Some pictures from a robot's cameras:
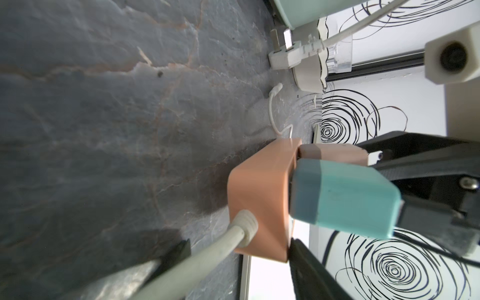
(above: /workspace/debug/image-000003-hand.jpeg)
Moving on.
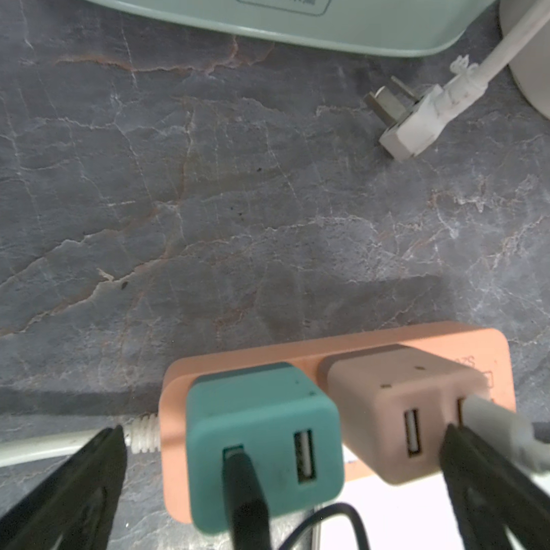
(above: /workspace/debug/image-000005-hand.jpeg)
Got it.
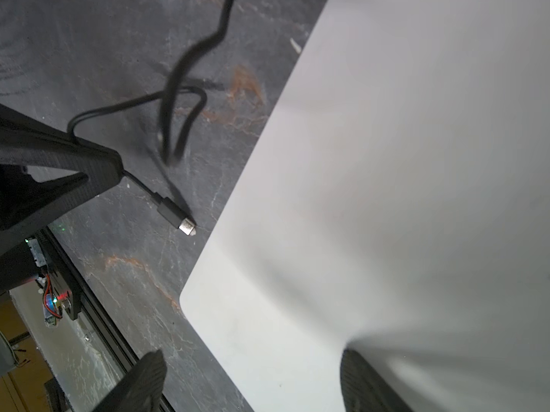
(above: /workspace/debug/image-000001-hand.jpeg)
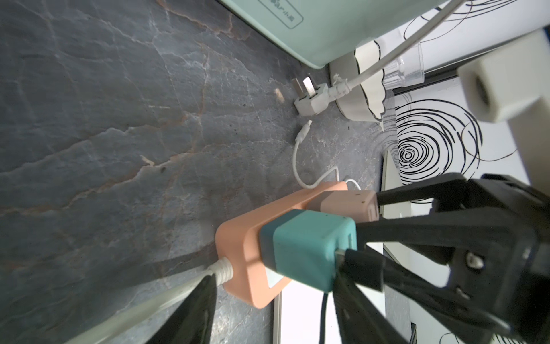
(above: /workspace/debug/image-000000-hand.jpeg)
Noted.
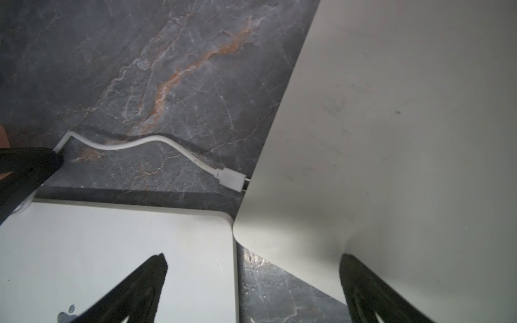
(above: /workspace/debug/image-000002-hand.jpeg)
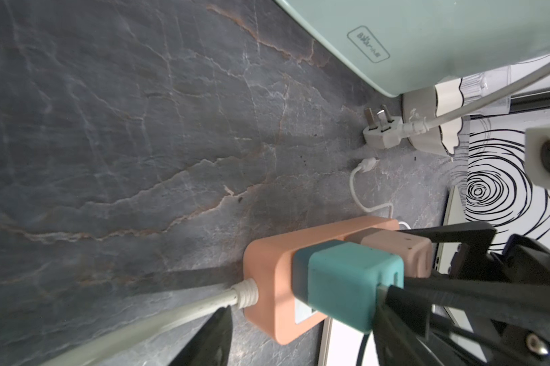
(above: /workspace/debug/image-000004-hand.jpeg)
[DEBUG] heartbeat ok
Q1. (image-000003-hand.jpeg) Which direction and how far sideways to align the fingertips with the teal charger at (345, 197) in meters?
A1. Best guess: 0.051 metres to the right.

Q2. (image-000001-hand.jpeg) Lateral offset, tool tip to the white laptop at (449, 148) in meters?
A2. It comes to 0.047 metres to the right.

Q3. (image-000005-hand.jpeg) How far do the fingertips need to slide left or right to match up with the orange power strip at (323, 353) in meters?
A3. Maybe 0.018 metres to the right.

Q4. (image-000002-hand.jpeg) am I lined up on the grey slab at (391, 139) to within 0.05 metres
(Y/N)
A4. N

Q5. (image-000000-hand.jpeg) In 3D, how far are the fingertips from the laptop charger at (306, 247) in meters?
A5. That's about 0.023 metres.

